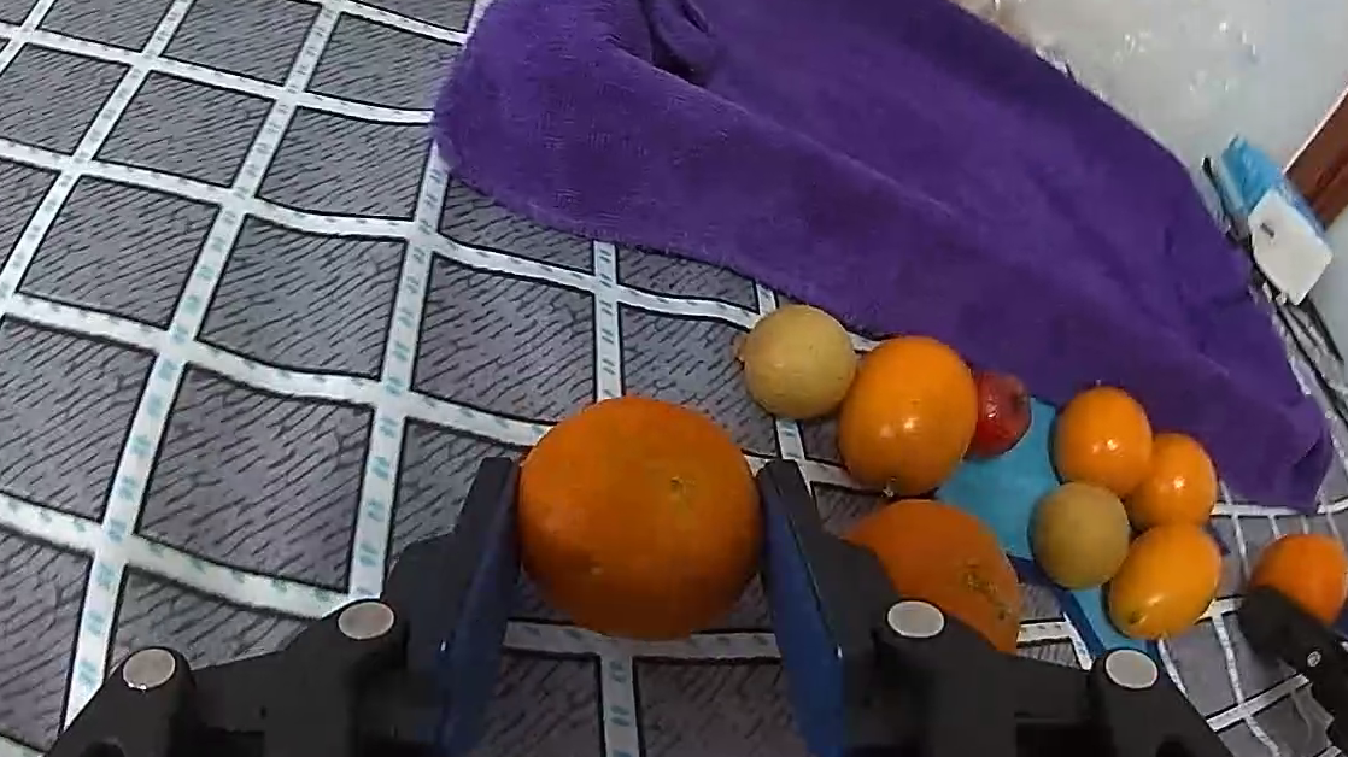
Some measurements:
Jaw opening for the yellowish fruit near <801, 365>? 2.5 cm
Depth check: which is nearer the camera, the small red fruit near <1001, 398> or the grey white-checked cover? the grey white-checked cover
